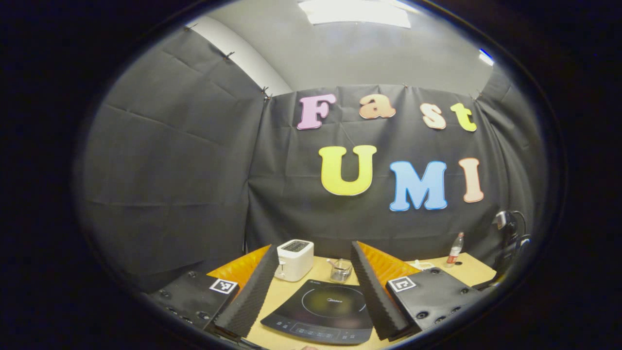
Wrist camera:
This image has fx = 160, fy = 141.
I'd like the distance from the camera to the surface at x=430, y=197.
The depth is 71.1 centimeters.
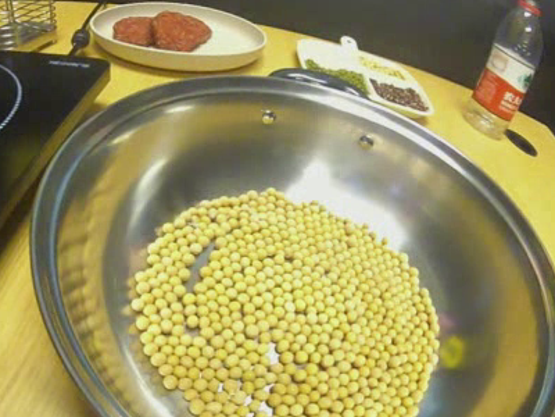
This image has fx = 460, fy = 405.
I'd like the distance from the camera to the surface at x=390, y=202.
The depth is 31.3 centimeters.
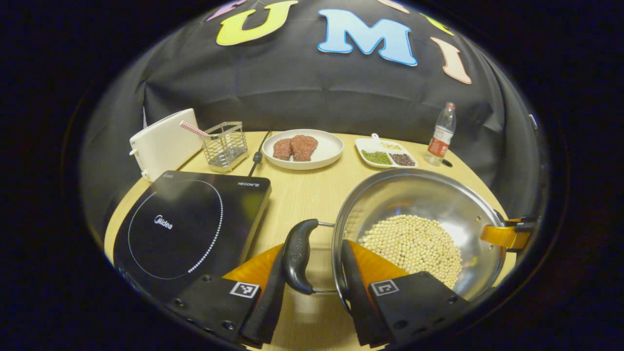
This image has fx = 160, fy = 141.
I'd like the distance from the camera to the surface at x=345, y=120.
The depth is 51.4 centimeters.
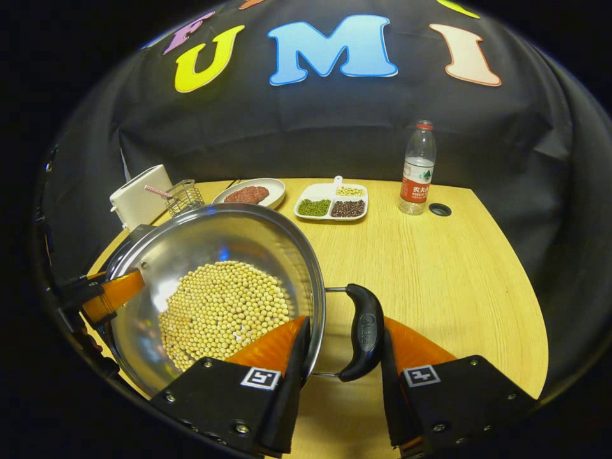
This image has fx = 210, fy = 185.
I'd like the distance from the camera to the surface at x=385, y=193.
The depth is 48.7 centimeters.
